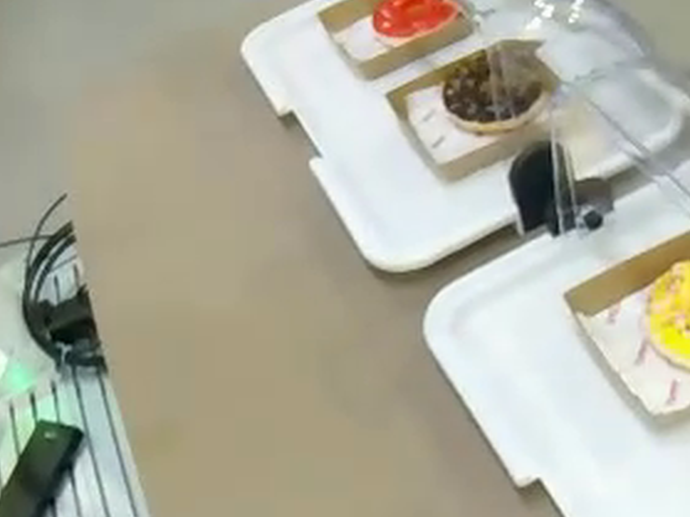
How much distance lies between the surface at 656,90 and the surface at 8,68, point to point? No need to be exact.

309 centimeters.

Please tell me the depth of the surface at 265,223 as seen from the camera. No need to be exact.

84 centimeters.

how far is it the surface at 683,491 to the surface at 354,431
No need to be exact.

24 centimeters.

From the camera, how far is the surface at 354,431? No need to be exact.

66 centimeters.

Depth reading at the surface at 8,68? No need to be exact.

321 centimeters.

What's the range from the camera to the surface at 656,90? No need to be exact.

56 centimeters.

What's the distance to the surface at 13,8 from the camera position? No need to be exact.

359 centimeters.

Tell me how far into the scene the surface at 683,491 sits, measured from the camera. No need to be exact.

54 centimeters.

